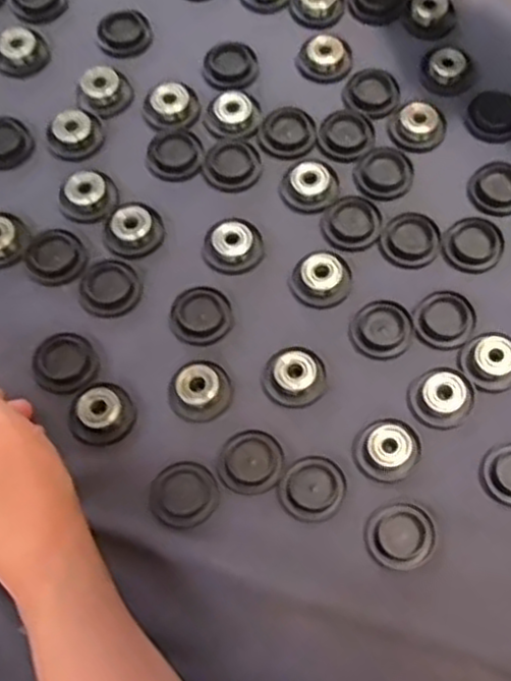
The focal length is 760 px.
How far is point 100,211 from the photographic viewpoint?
0.464 meters

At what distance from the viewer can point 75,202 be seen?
458mm

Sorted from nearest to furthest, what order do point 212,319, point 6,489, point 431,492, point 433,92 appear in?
point 6,489, point 431,492, point 212,319, point 433,92

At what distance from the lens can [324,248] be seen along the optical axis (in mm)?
434

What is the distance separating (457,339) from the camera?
40.6cm

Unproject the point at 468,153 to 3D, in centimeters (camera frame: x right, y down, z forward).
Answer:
(12.6, -10.8, 45.8)

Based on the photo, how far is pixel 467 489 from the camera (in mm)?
367

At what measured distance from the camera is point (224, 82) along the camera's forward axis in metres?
0.491

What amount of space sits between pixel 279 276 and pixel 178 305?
5.8 centimetres

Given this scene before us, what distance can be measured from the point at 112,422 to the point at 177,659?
0.126 meters

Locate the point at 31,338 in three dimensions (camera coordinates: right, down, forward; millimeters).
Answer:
(-118, 1, 427)

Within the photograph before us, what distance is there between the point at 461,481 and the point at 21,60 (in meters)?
0.366

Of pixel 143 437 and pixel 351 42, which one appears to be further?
pixel 351 42

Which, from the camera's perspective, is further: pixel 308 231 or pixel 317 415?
pixel 308 231

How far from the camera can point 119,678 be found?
0.308m

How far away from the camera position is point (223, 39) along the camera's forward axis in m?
0.510

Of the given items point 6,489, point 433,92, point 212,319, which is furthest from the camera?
point 433,92

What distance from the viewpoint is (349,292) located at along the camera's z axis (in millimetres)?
427

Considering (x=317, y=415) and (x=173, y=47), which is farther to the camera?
(x=173, y=47)

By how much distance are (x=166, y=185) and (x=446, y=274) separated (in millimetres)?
168

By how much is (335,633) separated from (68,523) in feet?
0.427

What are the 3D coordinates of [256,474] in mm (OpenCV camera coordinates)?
(0, 68, 380)

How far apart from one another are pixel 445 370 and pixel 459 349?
1.6 centimetres
